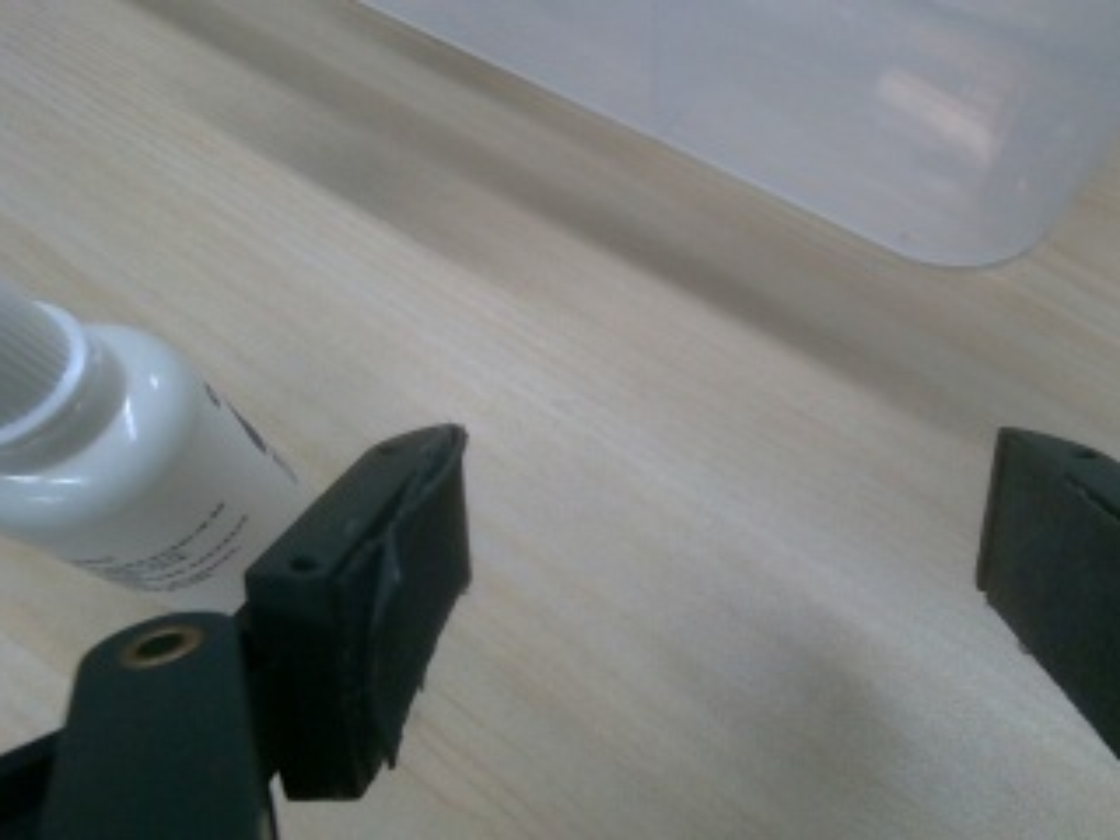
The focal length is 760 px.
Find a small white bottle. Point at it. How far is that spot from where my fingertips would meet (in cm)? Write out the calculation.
Where the fingertips would meet: pixel (713, 464), depth ≈ 11.2 cm
Small white bottle: pixel (110, 463), depth ≈ 9.3 cm
Ahead = object depth − fingertip depth = 9.3 − 11.2 = -1.9 cm
Right of the fingertips ≈ -7.6 cm
Down from the fingertips ≈ -0.1 cm
Total distance = √(ahead² + right² + down²) = √((-1.9)² + (-7.6)² + (-0.1)²) = 7.8 cm
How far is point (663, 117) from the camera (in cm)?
19.2
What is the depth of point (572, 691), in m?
0.13
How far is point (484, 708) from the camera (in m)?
0.13
